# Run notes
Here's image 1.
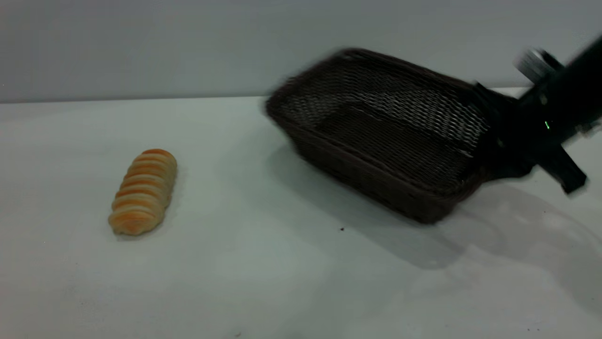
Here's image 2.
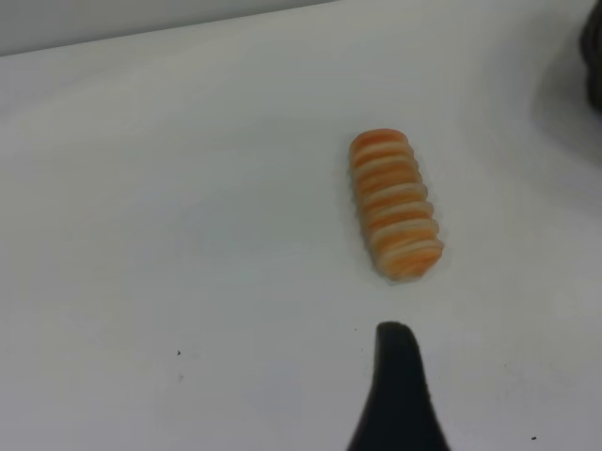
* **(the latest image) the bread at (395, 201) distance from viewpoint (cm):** 51
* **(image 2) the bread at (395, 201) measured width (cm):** 6
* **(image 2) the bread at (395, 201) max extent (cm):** 15
